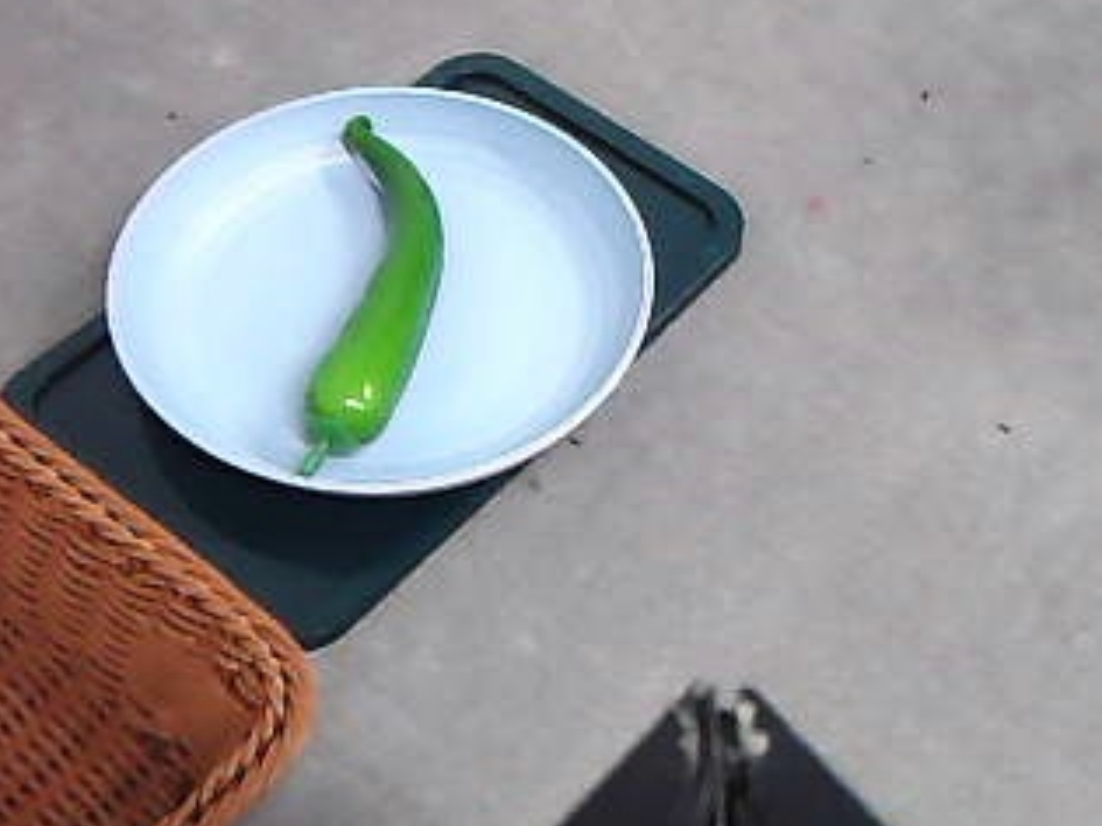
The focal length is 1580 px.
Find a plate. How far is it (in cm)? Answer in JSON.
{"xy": [250, 246], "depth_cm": 62.9}
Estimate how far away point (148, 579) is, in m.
0.475
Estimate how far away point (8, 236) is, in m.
0.628
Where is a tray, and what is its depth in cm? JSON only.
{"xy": [320, 561], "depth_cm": 54.8}
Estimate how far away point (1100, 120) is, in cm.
71.5
